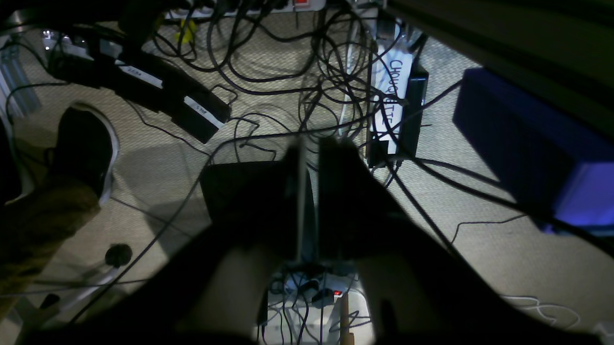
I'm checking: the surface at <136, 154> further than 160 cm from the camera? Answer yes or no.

no

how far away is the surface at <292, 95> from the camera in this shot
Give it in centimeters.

Roughly 66.1 cm from the viewpoint.

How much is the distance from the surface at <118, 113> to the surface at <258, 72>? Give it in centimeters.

About 35.6 cm apart.

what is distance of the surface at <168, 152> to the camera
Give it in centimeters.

76.4 cm.

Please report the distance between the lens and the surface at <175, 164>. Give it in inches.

30.9 in.

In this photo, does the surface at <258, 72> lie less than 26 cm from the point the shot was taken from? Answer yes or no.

no

